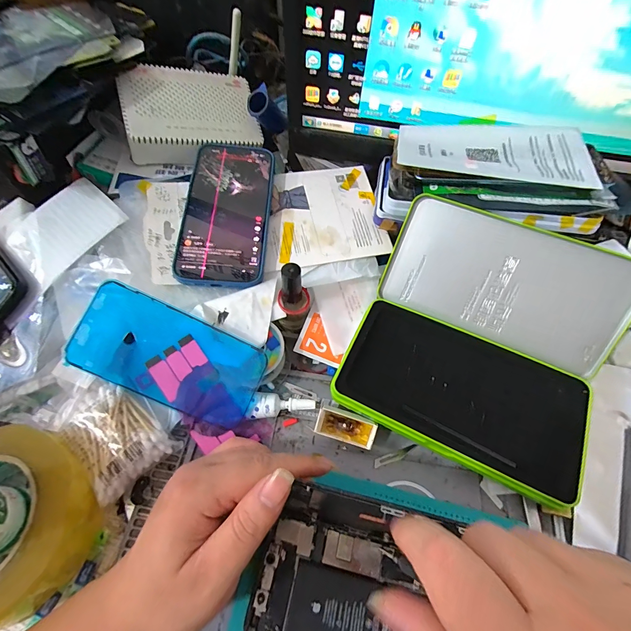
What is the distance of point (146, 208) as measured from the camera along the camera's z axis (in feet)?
1.040

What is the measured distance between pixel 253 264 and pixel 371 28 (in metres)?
0.224

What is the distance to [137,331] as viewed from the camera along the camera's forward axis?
27.2cm

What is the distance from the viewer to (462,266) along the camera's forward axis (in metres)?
0.291

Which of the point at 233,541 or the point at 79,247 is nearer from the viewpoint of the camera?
the point at 233,541

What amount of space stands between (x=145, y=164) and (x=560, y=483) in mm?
478

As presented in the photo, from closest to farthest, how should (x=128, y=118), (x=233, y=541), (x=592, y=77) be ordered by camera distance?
(x=233, y=541) < (x=592, y=77) < (x=128, y=118)

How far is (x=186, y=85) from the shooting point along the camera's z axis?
0.357 metres

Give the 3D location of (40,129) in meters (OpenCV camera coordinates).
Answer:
(-0.253, -0.172, 0.299)

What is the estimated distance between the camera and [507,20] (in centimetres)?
25.3

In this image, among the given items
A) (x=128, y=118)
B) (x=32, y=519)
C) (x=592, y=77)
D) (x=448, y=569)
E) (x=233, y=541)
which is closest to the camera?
(x=448, y=569)

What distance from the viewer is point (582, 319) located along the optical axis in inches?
10.69

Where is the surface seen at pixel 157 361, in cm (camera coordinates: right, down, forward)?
(-12.7, 3.7, 26.2)

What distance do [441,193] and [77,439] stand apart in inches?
13.99

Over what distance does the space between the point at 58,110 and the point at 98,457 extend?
12.08 inches

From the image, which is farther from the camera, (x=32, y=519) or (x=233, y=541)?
(x=32, y=519)

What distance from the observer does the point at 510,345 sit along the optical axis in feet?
0.953

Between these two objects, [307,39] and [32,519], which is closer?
[32,519]

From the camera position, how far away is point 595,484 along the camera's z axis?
25.2 cm

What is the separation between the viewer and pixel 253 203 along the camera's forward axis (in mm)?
324

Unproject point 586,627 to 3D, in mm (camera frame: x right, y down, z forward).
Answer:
(80, 92, 96)

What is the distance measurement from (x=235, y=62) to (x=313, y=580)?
1.693ft

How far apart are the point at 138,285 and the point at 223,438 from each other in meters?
0.152
